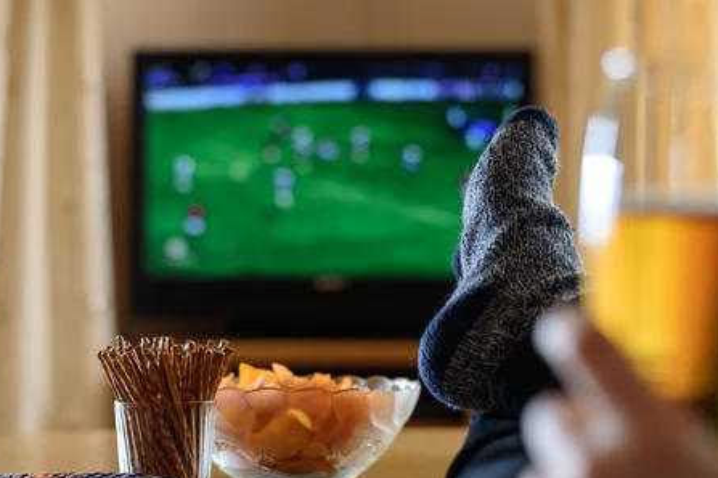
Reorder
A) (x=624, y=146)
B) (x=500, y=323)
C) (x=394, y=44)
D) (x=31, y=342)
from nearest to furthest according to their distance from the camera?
(x=624, y=146) → (x=500, y=323) → (x=31, y=342) → (x=394, y=44)

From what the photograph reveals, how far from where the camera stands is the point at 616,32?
322 centimetres

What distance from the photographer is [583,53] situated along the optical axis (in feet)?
10.7

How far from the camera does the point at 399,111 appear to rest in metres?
3.43

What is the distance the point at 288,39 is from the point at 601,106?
11.3ft

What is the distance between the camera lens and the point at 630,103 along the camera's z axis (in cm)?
45

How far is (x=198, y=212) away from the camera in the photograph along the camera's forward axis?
343 centimetres

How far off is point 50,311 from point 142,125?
21.0 inches

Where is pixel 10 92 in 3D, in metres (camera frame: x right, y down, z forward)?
(-0.84, -0.35, 3.19)

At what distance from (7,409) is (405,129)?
1207mm

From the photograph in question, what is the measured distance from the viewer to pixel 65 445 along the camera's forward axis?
4.20 feet

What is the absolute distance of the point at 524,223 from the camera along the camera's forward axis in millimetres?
958

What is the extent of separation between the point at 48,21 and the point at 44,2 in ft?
0.20

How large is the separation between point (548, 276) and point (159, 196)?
104 inches

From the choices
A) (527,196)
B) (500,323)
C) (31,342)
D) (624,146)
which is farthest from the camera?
(31,342)

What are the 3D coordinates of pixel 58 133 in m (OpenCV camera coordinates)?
(-0.74, -0.26, 3.27)

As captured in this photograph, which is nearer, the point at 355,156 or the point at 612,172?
the point at 612,172

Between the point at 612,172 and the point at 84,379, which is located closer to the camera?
the point at 612,172

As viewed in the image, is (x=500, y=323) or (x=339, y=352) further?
(x=339, y=352)

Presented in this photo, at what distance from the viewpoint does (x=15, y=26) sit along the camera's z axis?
3.19 m

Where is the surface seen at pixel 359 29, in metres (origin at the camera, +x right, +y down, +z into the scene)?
(0.00, -0.62, 3.97)

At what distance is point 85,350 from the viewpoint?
325cm
